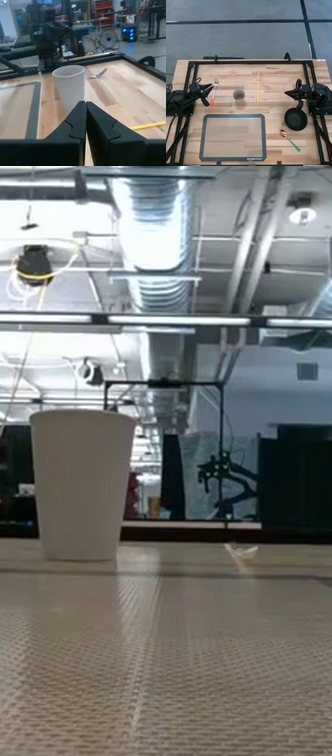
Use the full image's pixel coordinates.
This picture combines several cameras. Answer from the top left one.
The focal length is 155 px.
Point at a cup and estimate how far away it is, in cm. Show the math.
Location: (68, 86)
Endpoints: (58, 91), (84, 83)
Apparent size = sqrt((84 - 58)^2 + (91 - 83)^2) = 27 px
Physical size: about 6.8 cm
Depth = focal length * physical size / apparent size = 155 * 6.8 / 27 = 39.0 cm
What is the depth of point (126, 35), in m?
4.694
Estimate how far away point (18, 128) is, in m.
0.380
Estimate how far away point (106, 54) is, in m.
0.836
